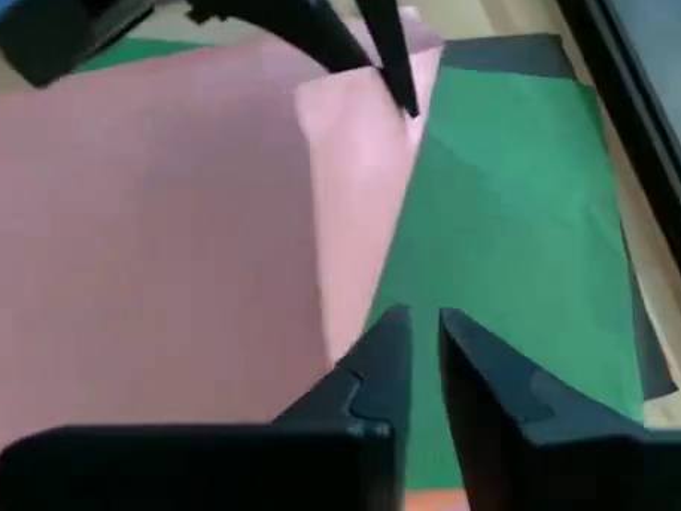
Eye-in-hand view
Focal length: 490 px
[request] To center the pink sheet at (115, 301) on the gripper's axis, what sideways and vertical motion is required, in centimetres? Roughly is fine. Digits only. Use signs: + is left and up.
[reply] (14, -5)
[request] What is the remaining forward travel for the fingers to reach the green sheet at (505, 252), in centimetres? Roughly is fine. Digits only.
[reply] 16
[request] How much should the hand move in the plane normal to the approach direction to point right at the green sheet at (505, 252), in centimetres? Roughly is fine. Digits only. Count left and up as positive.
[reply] (-6, -4)
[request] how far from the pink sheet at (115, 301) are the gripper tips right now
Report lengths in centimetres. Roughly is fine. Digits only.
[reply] 18
